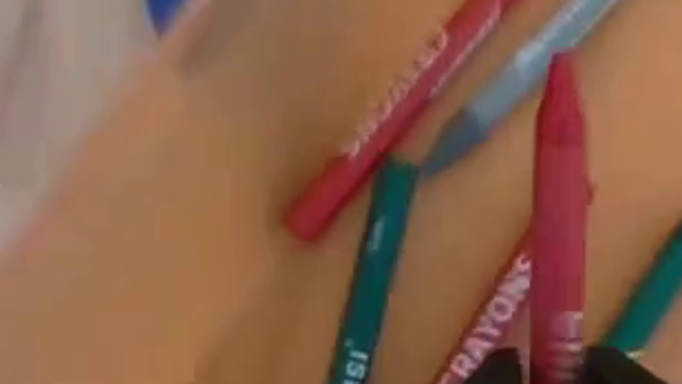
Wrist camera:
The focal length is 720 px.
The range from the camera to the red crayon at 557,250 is 3.7 inches.
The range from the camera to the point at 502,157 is 5.9 inches.
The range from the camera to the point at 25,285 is 6.4 inches.
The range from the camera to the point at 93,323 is 6.1 inches.
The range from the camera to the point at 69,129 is 6.6 inches.
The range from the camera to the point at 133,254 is 6.2 inches.
